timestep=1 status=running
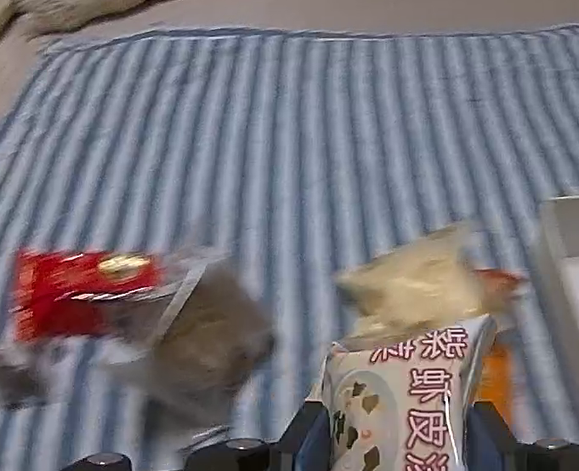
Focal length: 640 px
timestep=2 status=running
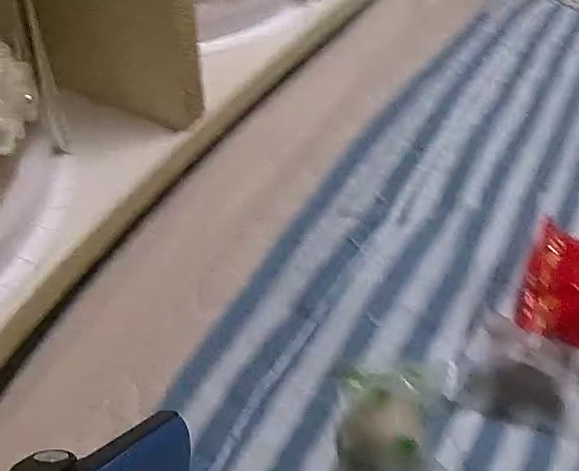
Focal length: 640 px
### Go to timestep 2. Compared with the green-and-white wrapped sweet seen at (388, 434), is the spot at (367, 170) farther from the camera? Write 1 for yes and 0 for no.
1

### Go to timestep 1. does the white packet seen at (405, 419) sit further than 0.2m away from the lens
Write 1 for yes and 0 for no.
0

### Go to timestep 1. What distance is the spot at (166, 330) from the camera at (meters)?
The camera is 0.294m from the spot at (166, 330).

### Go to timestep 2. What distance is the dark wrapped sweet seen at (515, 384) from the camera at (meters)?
The depth is 0.232m.

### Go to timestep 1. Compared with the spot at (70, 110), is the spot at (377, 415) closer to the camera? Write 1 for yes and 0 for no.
1

